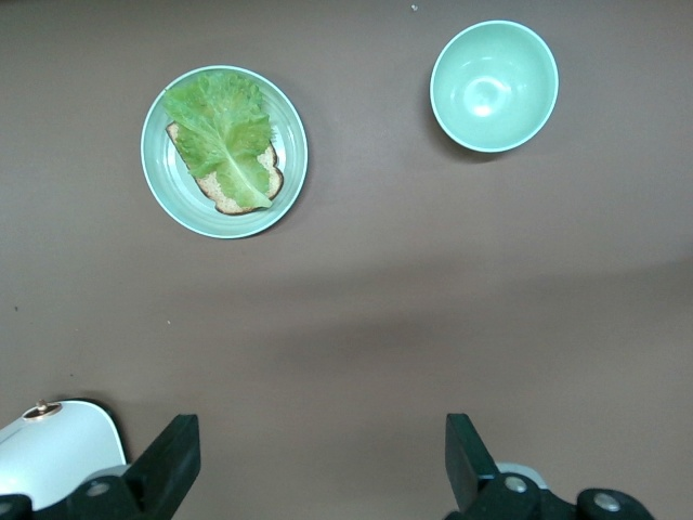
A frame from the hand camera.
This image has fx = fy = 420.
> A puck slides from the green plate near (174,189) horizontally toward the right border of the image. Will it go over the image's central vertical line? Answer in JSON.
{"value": "yes"}
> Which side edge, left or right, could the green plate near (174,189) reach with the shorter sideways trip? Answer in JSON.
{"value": "left"}
